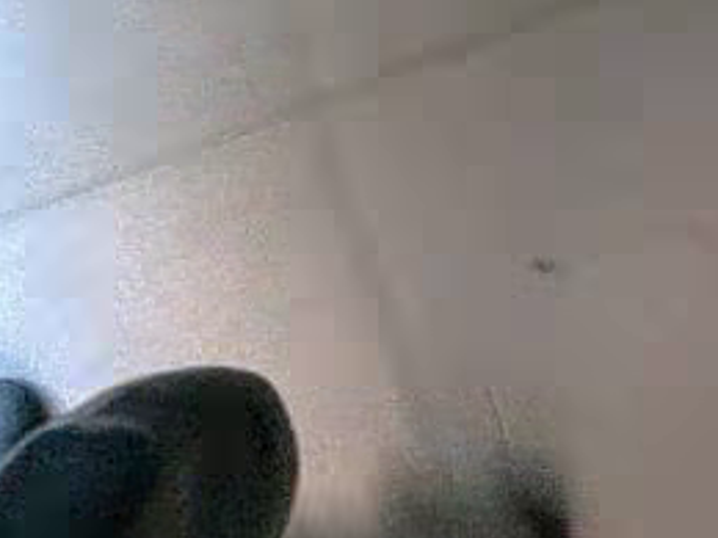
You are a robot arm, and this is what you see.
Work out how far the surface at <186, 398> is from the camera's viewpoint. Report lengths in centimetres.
8.7 centimetres
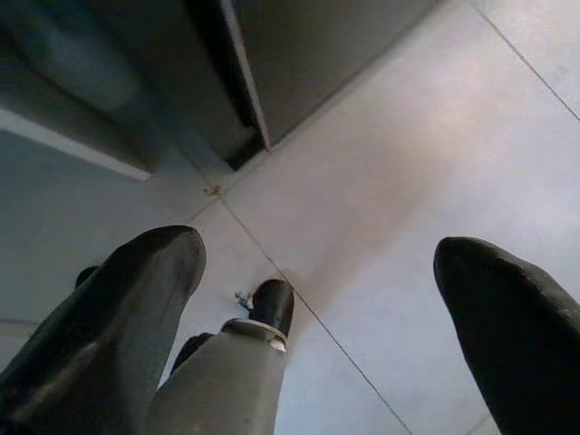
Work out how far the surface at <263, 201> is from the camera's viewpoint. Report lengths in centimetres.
63.1 centimetres
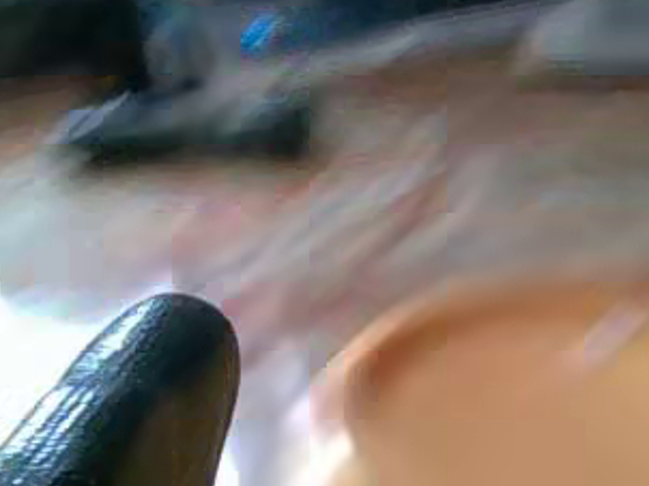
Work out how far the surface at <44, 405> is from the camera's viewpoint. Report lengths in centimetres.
8.1 centimetres
